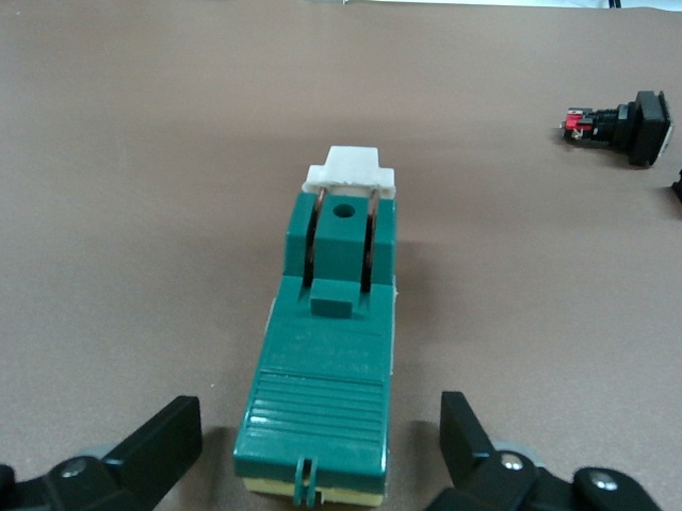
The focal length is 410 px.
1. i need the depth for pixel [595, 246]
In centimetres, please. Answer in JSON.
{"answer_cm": 22.1}
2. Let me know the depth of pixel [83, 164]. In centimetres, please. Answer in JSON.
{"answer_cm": 26.5}
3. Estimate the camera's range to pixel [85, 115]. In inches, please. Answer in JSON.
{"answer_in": 12.3}
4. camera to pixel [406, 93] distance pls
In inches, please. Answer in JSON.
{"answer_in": 14.1}
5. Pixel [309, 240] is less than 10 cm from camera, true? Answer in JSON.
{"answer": false}
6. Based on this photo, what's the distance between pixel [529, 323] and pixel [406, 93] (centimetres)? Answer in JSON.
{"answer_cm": 24.7}
